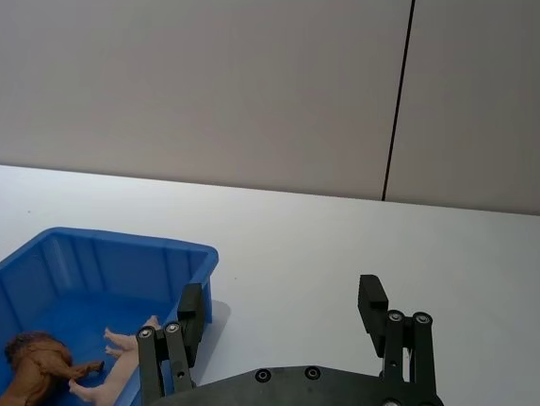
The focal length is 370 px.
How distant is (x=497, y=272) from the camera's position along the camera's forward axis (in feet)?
1.37

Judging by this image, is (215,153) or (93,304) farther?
(215,153)

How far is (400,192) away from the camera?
1.833 ft

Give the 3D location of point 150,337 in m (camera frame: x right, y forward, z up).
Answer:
(-0.047, 0.147, -0.053)

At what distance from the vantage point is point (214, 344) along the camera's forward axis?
33.5 centimetres

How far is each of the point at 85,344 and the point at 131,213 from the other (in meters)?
0.23

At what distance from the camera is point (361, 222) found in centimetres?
50.8

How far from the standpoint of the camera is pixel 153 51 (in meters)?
0.52

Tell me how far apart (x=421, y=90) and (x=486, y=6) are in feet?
0.37

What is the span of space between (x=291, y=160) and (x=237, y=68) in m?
0.16

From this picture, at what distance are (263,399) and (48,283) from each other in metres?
0.33

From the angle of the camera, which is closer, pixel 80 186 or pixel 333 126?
pixel 333 126

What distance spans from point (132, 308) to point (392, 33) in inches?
17.24

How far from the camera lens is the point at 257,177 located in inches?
23.36

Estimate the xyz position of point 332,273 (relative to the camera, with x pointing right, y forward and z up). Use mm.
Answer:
(70, 419, -79)

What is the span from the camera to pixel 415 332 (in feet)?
0.47

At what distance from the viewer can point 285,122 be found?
540mm

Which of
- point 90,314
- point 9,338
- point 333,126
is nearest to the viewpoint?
point 9,338

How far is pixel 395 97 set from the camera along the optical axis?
1.620 feet

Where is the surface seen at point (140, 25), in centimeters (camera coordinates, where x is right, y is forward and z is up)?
(-17.9, 50.7, 24.7)

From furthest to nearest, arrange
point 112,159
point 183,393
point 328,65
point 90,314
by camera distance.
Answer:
point 112,159, point 328,65, point 90,314, point 183,393

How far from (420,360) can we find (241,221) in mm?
386

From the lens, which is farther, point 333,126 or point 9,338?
point 333,126
